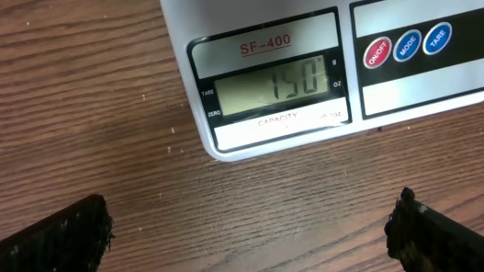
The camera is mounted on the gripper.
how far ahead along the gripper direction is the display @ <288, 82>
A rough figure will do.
0.06 metres

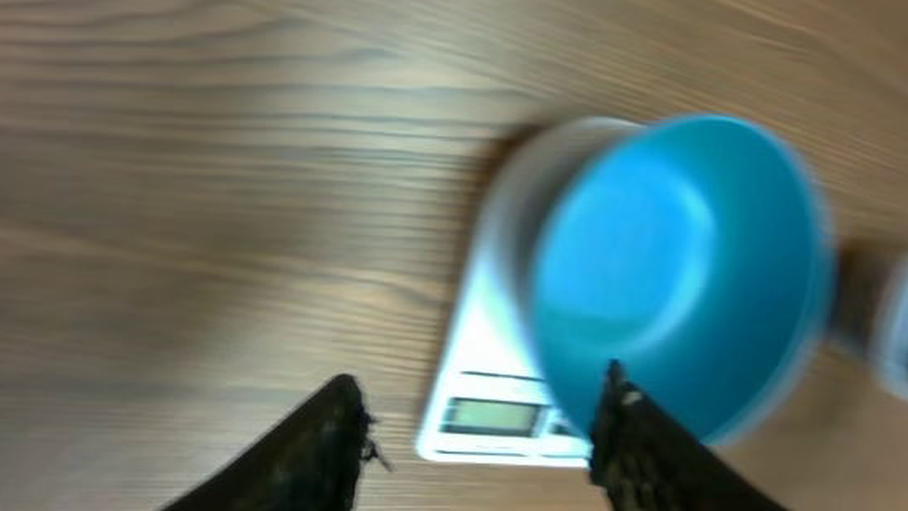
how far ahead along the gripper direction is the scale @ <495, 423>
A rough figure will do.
0.16 metres

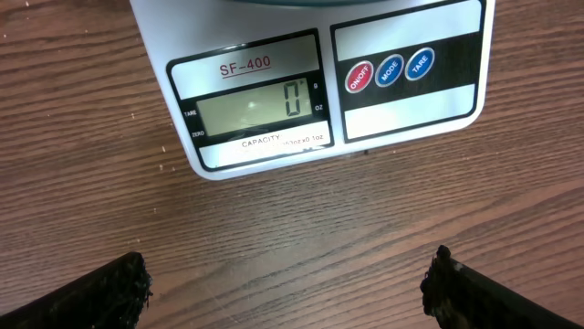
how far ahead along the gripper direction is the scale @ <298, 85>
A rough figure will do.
0.07 metres

